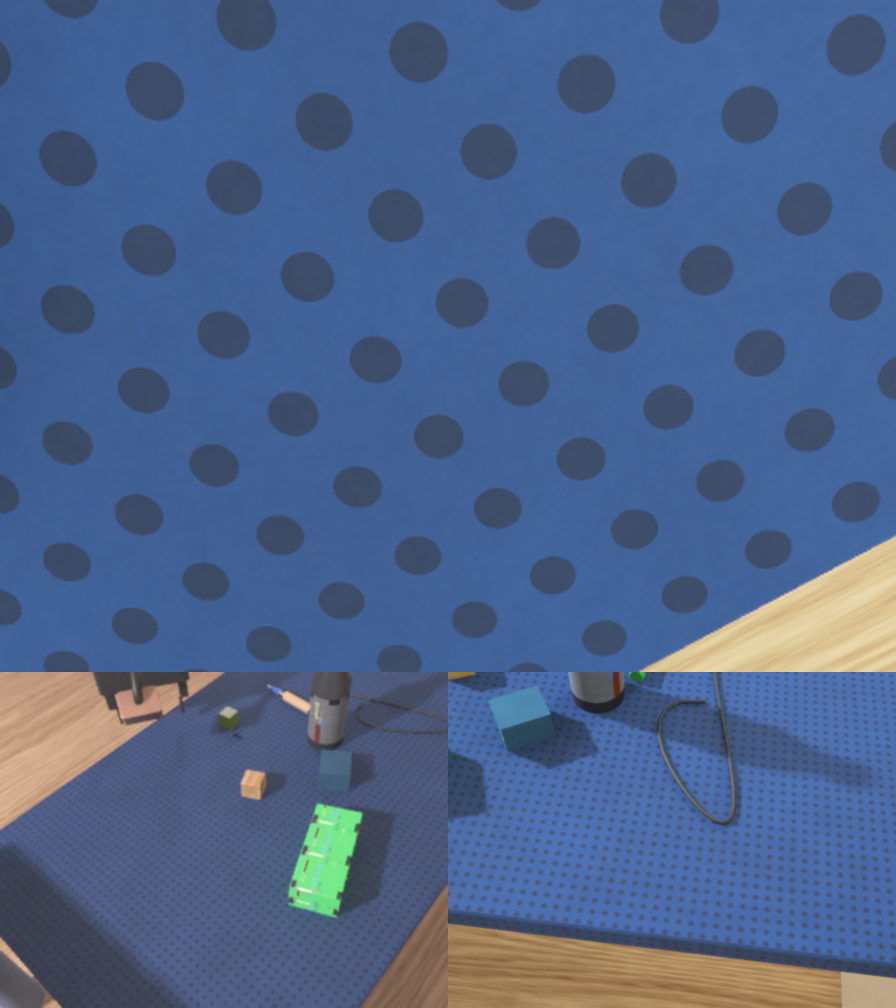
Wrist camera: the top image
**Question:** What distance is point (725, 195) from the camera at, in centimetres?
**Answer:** 9.7 centimetres

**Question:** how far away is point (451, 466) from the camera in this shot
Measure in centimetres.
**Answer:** 10.9 centimetres

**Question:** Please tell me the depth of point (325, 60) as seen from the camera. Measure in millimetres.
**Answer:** 94 millimetres

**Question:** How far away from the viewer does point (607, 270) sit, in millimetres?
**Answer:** 100 millimetres

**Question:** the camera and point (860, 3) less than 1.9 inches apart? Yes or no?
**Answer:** No

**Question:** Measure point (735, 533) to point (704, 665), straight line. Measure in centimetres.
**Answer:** 83.2 centimetres

